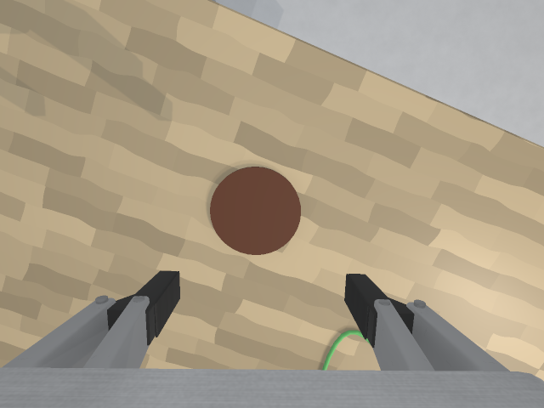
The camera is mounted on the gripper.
**Straight-line distance, the coaster near column 255, row 211 to pixel column 488, row 103? No need to be exact.**
around 1.08 m

**Would you say pixel column 190, row 88 or pixel column 488, row 103 is farther from the camera?**
pixel column 488, row 103

**how far away is the coaster near column 255, row 211 from the camera in this shot
No need to be exact.**
around 0.29 m

**How far does pixel column 39, row 297 lie from the point of view of this shot? No need to be exact.**
around 0.31 m

**Checking: how far is pixel column 41, row 207 from my camera right now? No need to be exact.**
around 0.29 m

**Pixel column 41, row 207 is how far from pixel column 222, row 108? No need to be exact.**
around 0.20 m

**What's the distance from my viewpoint to pixel column 419, row 166? No need to be exact.**
around 0.28 m

